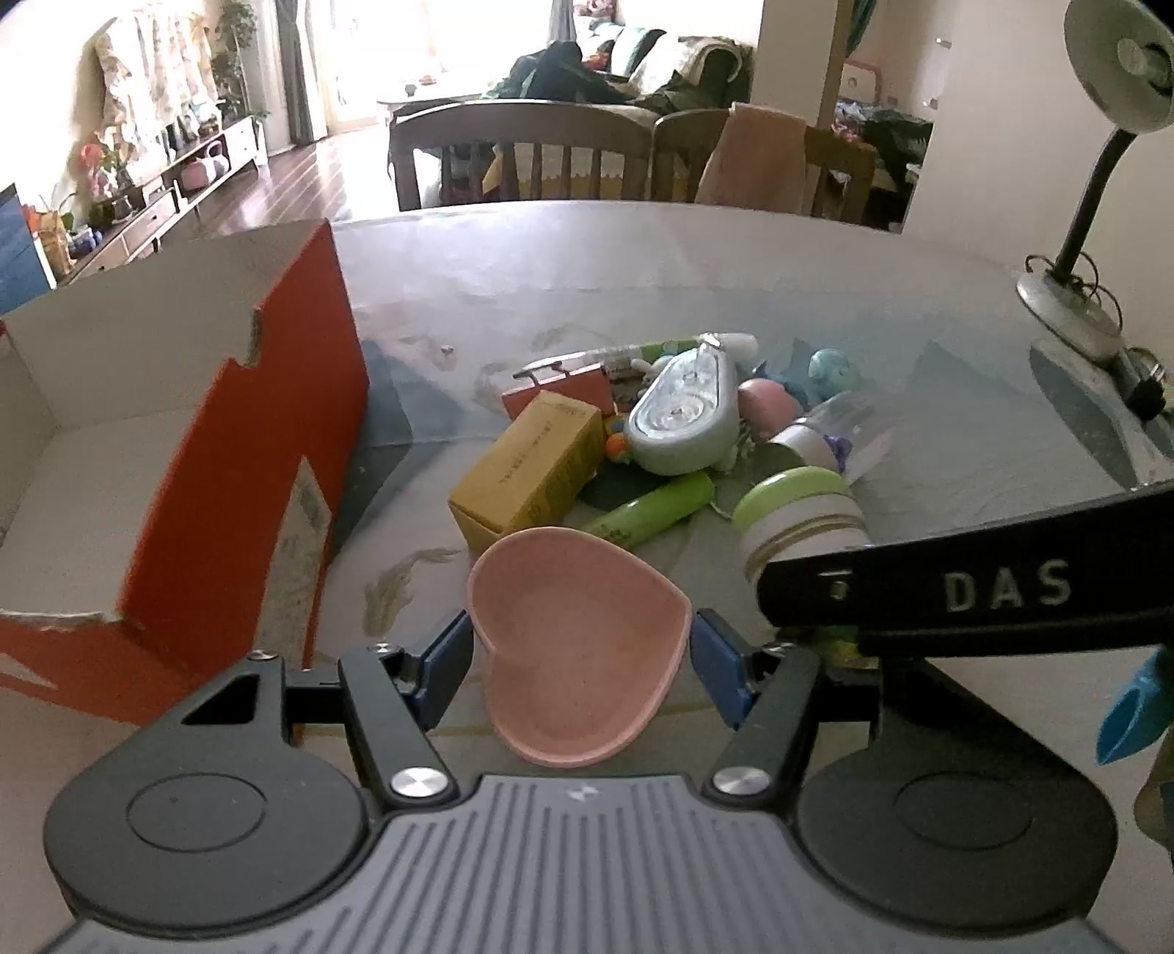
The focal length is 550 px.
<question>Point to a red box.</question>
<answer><243, 478></answer>
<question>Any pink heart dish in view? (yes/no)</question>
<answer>yes</answer>
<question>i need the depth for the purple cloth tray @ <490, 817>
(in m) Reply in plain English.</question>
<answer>I can't answer that: there isn't a purple cloth tray in the photo.</answer>
